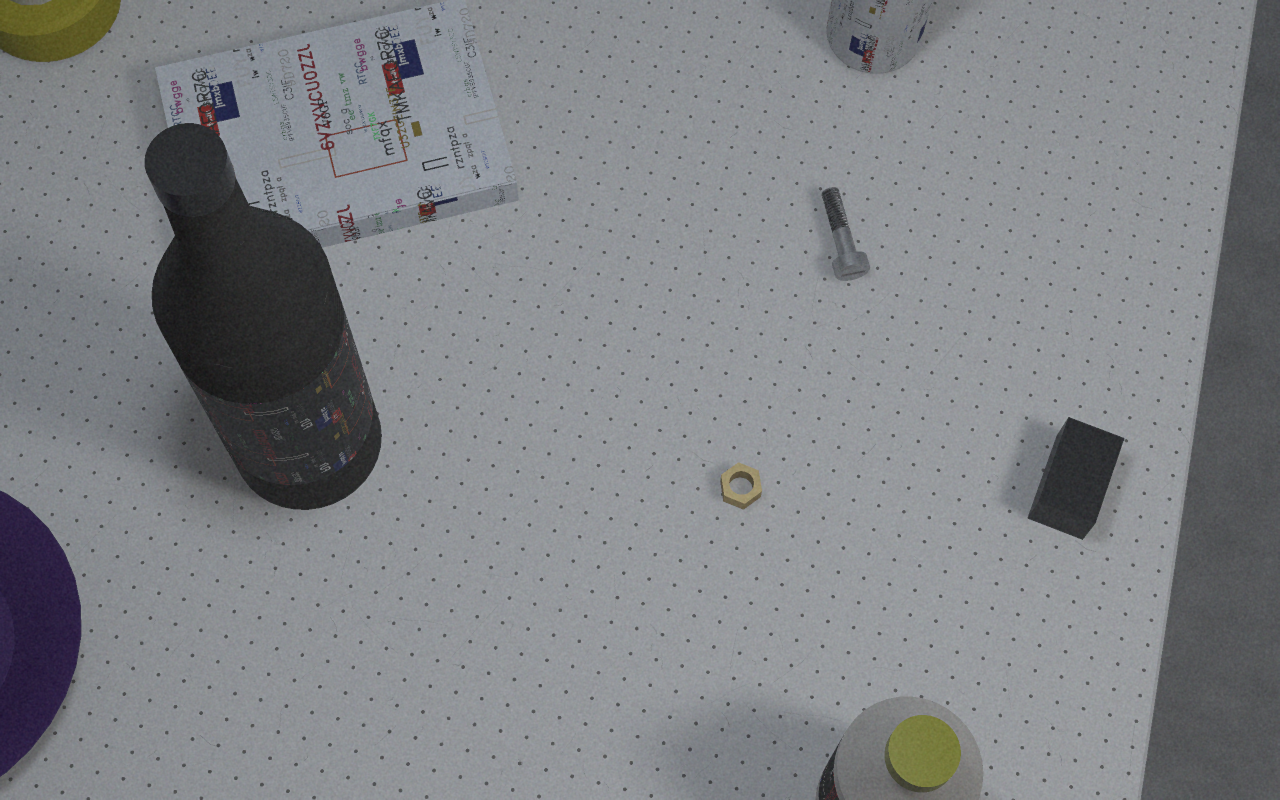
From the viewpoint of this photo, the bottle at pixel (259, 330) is 78 cm away.
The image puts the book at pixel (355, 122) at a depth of 102 cm.
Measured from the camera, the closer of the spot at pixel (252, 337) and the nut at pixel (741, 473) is the spot at pixel (252, 337).
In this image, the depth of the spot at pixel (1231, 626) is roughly 181 cm.
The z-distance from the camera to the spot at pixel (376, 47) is 104 cm.
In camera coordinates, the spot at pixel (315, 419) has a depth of 87 cm.
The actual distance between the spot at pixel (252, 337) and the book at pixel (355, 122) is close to 27 cm.
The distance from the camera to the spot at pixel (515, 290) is 101 cm.
